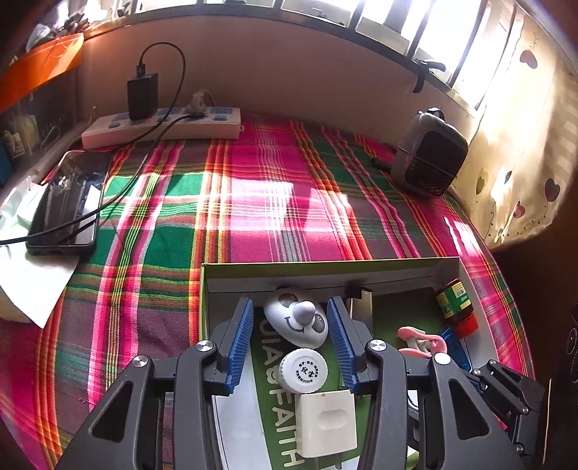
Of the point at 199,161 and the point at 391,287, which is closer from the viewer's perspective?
the point at 391,287

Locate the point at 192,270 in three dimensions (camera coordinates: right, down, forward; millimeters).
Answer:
(-70, 18, 150)

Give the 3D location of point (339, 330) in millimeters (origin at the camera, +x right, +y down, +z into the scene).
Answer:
(23, 37, 92)

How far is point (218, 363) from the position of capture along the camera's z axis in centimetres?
7.2

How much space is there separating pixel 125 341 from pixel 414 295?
242 millimetres

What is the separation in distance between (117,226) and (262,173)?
16.5cm

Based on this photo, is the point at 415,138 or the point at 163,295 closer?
the point at 163,295

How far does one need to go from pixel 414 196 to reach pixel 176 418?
0.388 m

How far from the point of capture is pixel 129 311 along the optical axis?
117 millimetres

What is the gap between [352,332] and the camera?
8.7 cm

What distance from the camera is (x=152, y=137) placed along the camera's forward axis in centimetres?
24.1

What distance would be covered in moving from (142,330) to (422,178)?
391mm

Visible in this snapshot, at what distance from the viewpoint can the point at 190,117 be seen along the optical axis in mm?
253

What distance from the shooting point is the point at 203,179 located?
0.213 metres

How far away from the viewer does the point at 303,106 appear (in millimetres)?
372

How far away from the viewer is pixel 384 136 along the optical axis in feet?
1.426

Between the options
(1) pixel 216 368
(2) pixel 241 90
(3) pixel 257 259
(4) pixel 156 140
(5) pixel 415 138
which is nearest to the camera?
(1) pixel 216 368
